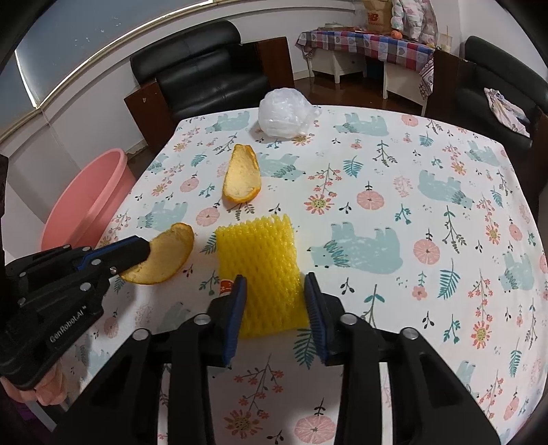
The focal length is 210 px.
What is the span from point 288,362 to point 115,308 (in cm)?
15.7

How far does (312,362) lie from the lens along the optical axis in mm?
100

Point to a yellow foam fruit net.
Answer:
[264,267]

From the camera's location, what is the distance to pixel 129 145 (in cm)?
140.3

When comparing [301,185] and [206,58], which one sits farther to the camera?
[206,58]

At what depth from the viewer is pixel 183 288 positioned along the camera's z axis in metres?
0.144

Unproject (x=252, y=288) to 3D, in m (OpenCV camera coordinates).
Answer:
(-0.013, 0.038, 0.123)

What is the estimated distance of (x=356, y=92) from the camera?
1392 millimetres

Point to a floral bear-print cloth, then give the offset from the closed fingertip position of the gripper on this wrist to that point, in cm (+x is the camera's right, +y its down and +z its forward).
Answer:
(411, 192), offset (11.8, -6.6, 2.5)

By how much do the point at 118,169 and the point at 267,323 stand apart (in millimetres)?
257

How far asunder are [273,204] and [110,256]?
0.436 ft

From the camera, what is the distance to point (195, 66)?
1033mm

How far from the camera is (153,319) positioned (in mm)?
132

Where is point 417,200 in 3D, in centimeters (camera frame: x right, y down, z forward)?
(12.0, -2.1, 14.8)

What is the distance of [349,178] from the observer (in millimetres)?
175

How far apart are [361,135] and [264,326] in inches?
8.36

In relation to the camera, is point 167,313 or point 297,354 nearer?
point 297,354

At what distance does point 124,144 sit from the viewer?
4.476ft

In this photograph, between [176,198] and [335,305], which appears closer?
[335,305]
